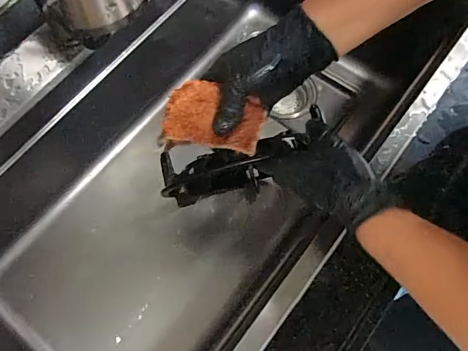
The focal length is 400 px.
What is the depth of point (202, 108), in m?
0.405
